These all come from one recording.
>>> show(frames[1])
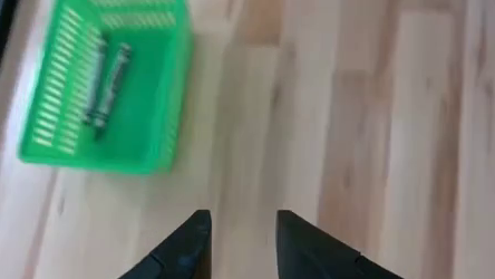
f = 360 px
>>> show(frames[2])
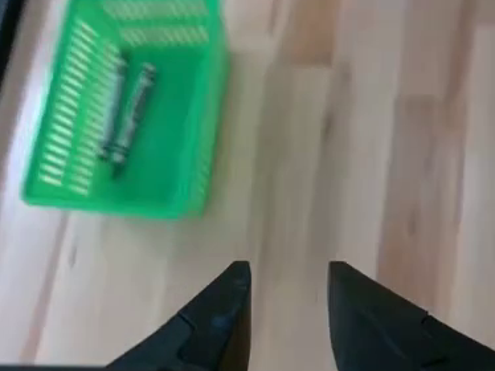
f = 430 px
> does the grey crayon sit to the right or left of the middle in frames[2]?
Left.
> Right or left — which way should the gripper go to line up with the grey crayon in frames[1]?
Left.
